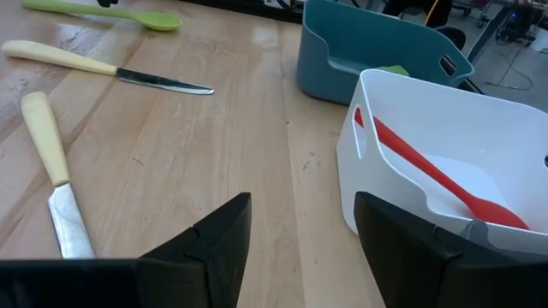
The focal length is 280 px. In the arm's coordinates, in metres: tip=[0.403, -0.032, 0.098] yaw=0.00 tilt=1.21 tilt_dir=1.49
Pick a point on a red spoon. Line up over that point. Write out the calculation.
Red spoon: at (437, 175)
Going straight down, the gripper lands at: (260, 301)
Error right in the image ≈ 0.160 m
Error up in the image ≈ 0.113 m
Image right, in the arm's axes = (cos(yaw), sin(yaw)) = (cos(0.00), sin(0.00)) = (1.000, 0.000)
Image up, in the arm's axes = (-sin(yaw), cos(yaw)) = (0.000, 1.000)
Move = error right × image right + error up × image up = 0.160 × (1.000, 0.000) + 0.113 × (0.000, 1.000) = (0.160, 0.113) m
Target = tip + move = (0.403, -0.032) + (0.160, 0.113) = (0.563, 0.081) m
Distance to move = √(0.160² + 0.113²) = 0.196 m
Lined up before moving (within 0.02 m)? 0.196 ≥ 0.02, so no
